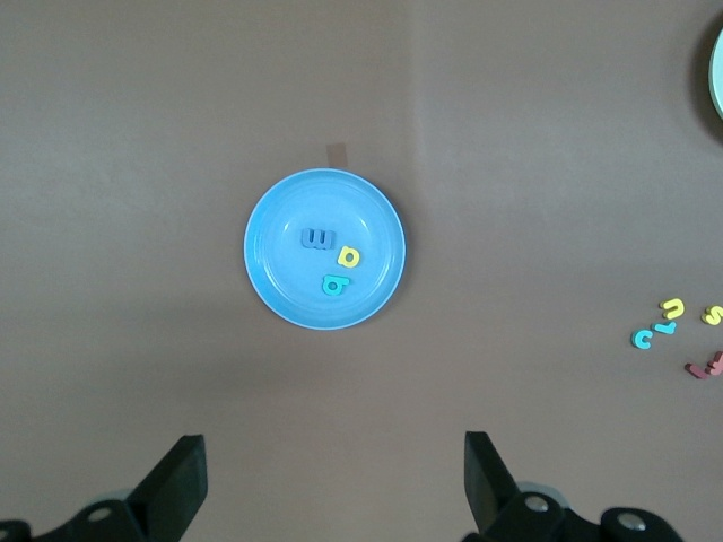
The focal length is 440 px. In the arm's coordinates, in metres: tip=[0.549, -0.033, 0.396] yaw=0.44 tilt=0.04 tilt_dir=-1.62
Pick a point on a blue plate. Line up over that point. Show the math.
Blue plate: at (324, 248)
Where the gripper would land: (362, 287)
Error right in the picture ~ -0.048 m
Error up in the picture ~ 0.049 m
Picture right, in the arm's axes = (cos(yaw), sin(yaw)) = (cos(0.44), sin(0.44)) = (0.905, 0.426)
Picture up, in the arm's axes = (-sin(yaw), cos(yaw)) = (-0.426, 0.905)
Move = error right * picture right + error up * picture up = -0.048 * (0.905, 0.426) + 0.049 * (-0.426, 0.905) = (-0.064, 0.024) m
Goal = tip + move = (0.549, -0.033) + (-0.064, 0.024) = (0.485, -0.009) m
Length of the move = sqrt((-0.064)**2 + 0.024**2) = 0.068 m
Lined up to begin with (within 0.02 m)? 0.068 >= 0.02, so no
